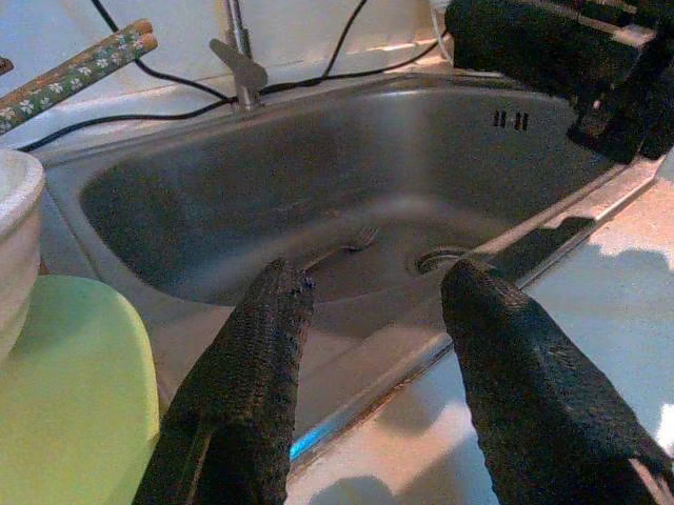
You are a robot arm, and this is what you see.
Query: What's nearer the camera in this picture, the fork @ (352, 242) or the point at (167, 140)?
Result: the point at (167, 140)
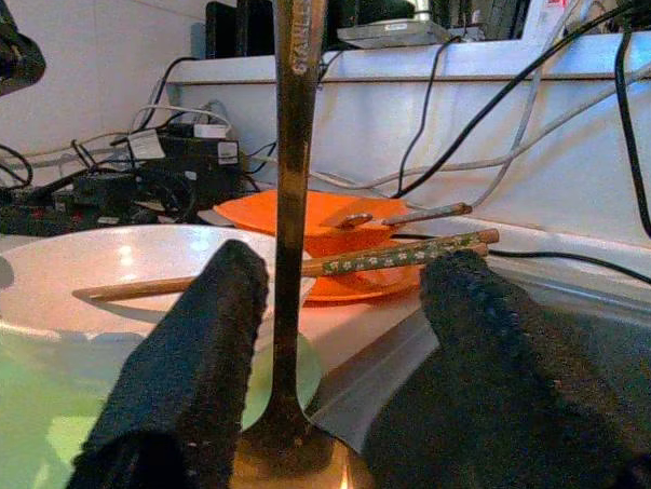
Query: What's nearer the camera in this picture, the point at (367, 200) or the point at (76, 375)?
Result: the point at (76, 375)
